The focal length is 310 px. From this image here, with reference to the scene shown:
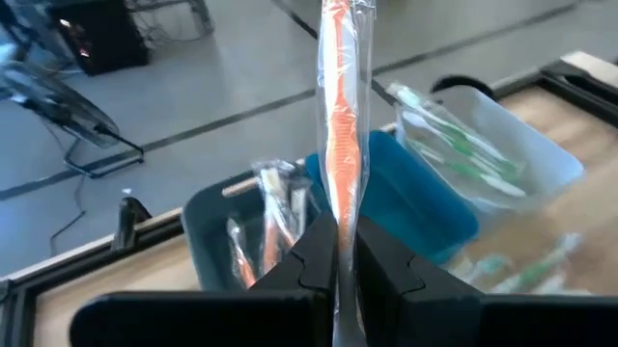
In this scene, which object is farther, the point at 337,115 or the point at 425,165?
the point at 425,165

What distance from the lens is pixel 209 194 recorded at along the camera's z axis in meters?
0.36

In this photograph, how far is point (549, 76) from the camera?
1.902 feet

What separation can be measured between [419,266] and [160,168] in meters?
1.79

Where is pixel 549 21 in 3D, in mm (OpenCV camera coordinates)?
(2061, -1333, 2666)

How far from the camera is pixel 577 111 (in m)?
0.54

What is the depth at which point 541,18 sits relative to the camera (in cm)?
271.1

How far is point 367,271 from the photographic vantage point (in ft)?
0.25

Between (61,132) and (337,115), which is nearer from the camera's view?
(337,115)

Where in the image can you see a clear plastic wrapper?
(340,115)

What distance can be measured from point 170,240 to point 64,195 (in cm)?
155.0

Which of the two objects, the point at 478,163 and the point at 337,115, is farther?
the point at 478,163

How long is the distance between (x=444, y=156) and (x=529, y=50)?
261.8cm

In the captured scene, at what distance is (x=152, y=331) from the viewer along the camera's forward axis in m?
0.04

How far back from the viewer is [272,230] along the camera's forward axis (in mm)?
336

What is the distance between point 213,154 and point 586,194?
5.216ft

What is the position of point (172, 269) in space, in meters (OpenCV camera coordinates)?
(-0.166, 0.112, 0.374)

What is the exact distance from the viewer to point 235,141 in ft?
5.87
